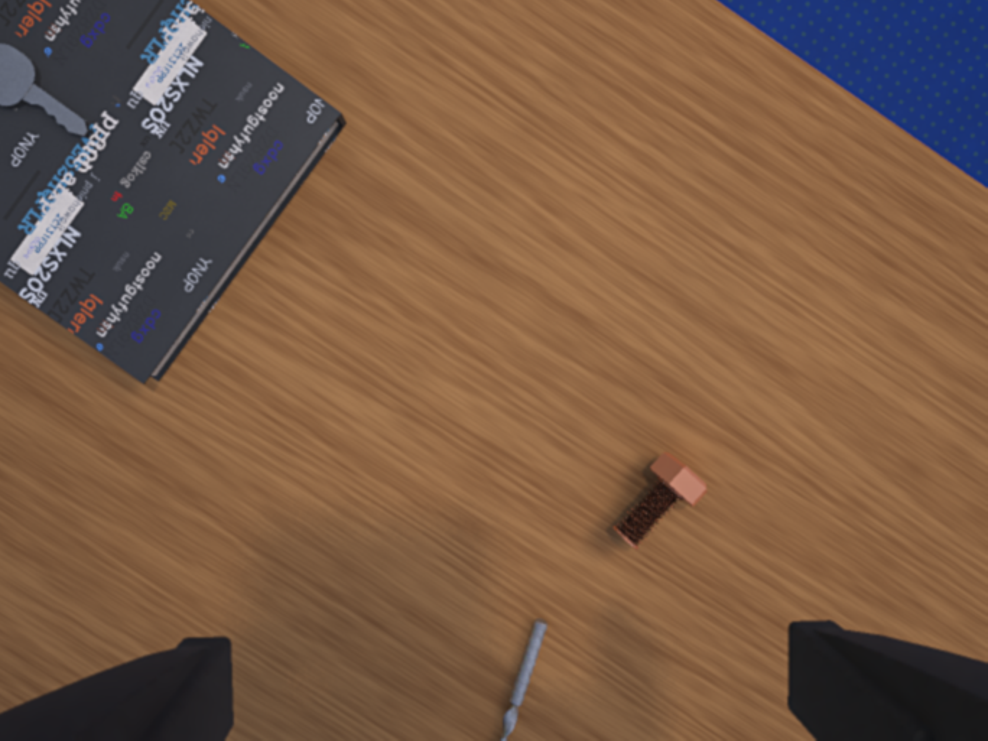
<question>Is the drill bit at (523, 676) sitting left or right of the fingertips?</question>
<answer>Right.</answer>
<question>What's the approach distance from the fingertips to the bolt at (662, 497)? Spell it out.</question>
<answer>Eleven centimetres.</answer>
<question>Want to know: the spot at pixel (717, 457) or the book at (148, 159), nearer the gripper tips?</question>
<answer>The spot at pixel (717, 457).</answer>
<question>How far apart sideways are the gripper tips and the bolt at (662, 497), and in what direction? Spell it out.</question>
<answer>Right: six centimetres.</answer>
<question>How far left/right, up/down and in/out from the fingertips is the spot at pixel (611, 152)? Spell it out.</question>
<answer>Right: five centimetres, then up: thirteen centimetres, then forward: thirteen centimetres.</answer>
